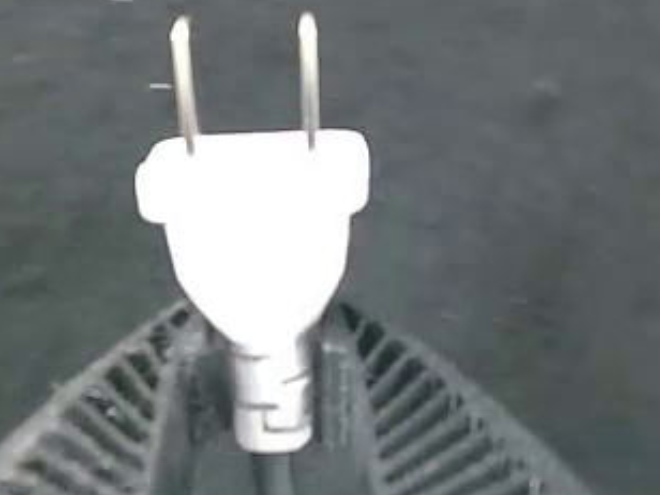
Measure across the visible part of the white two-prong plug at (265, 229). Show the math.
Actual size ≈ 2.5 cm
Edges: (137, 199), (346, 248)
Apparent size = sqrt((346 - 137)^2 + (248 - 199)^2) = 215 px
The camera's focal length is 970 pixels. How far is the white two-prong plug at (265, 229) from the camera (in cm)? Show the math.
Depth = focal length * actual size / apparent size = 970 * 2.5 / 215 = 11.3 cm
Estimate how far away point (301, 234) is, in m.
0.112
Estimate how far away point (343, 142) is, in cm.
11.4
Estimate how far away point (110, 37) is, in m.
0.206
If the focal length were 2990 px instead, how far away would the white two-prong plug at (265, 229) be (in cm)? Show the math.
Depth = focal length * actual size / apparent size = 2990 * 2.5 / 215 = 34.8 cm
